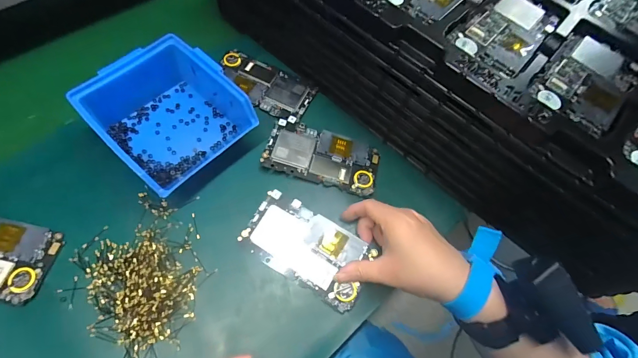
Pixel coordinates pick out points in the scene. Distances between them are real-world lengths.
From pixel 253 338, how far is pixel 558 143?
299mm

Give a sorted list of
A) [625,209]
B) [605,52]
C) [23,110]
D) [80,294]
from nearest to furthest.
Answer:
[625,209], [80,294], [605,52], [23,110]

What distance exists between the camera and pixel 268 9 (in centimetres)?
38.4

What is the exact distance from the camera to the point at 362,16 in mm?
307

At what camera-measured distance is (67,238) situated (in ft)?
1.005

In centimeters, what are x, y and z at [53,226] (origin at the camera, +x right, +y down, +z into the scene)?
(-25.3, 4.6, 30.9)

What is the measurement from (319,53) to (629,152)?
291mm

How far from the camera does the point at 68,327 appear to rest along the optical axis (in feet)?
0.904

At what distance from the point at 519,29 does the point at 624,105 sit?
108mm

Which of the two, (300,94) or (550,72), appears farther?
(300,94)

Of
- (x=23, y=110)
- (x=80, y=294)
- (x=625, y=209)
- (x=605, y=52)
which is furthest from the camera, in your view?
(x=23, y=110)

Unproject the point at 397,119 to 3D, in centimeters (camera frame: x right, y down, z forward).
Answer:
(8.3, -6.4, 36.2)

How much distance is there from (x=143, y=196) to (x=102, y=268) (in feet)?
0.247

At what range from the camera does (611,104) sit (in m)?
0.289

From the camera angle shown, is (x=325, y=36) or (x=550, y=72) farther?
(x=325, y=36)

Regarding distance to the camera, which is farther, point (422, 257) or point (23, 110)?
point (23, 110)

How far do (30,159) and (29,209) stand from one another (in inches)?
2.60

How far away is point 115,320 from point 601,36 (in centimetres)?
51.8

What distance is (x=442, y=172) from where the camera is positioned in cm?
37.1

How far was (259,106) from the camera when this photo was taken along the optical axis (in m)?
0.392

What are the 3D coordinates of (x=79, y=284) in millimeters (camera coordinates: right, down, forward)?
(-213, 94, 290)

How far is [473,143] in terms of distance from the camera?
0.317 metres

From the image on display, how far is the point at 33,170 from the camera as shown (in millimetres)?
342
